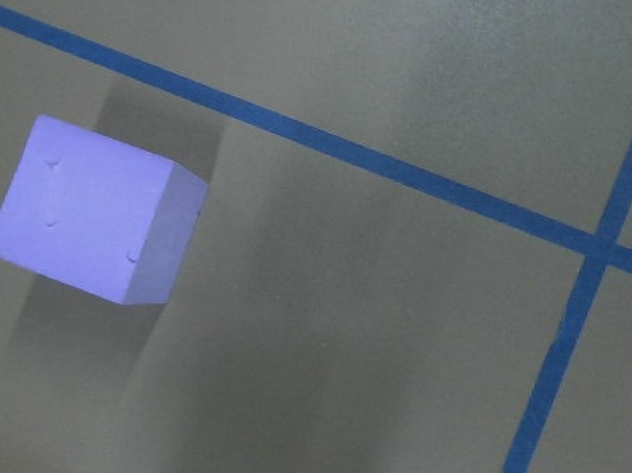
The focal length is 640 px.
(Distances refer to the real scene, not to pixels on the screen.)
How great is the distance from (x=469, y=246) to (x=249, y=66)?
13.6 cm

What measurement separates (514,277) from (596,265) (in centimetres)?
3.7

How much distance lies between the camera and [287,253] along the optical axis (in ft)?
1.00

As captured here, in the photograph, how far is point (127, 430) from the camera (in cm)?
30.2

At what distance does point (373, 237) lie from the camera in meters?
0.30

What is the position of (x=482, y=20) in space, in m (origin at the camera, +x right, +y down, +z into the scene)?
(0.079, -0.103, 0.306)

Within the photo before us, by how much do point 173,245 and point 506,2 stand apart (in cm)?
19.3

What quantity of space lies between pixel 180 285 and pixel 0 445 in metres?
0.12

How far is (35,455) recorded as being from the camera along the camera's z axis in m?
0.30

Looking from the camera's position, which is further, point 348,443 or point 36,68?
point 36,68

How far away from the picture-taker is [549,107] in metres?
0.30

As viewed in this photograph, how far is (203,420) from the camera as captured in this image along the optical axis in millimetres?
300

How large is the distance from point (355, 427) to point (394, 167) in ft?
0.40

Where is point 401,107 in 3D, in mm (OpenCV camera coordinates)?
(41, -61, 305)

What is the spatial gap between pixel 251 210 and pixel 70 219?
8.7cm

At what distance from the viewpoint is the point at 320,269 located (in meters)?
0.30

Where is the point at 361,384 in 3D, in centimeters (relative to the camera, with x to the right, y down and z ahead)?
(2.1, 6.8, 29.7)

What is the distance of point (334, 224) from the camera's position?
11.94 inches

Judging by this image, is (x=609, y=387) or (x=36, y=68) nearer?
(x=609, y=387)

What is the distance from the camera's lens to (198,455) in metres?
0.30
